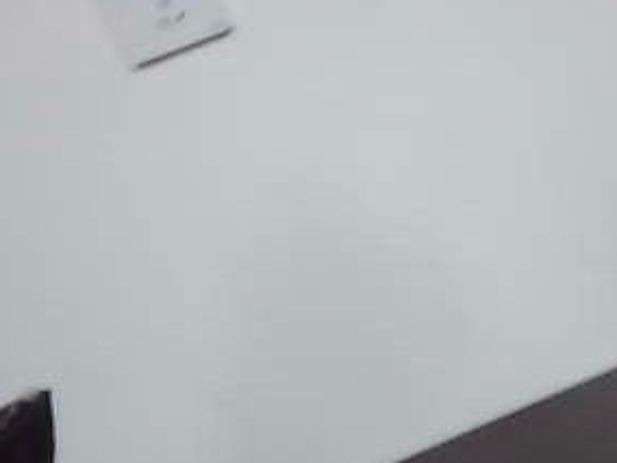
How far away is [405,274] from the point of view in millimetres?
927

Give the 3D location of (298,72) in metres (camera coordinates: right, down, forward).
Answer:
(-0.008, -0.138, 0.860)

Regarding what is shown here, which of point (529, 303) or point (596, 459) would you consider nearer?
point (596, 459)

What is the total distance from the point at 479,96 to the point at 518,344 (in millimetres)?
257

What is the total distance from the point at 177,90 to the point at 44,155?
0.414ft

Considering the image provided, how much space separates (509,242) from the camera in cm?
92.7

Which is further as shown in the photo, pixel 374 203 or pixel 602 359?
pixel 602 359

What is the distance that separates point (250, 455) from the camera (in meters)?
0.97

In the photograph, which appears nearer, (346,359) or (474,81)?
(474,81)

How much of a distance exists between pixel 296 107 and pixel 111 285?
23.0 cm

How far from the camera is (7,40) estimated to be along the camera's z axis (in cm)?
84.3

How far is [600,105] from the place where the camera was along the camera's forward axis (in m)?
0.90

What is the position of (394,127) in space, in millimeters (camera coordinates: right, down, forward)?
(77, -94, 880)

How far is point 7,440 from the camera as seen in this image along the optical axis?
0.386 ft

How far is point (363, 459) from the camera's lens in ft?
3.26

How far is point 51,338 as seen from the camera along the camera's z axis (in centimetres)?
91.4

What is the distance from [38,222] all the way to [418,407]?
15.77 inches

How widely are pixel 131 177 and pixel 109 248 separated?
0.07 m

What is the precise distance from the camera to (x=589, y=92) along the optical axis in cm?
89.1

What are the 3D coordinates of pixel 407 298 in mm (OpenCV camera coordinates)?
(94, 64, 934)

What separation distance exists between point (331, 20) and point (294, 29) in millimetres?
33
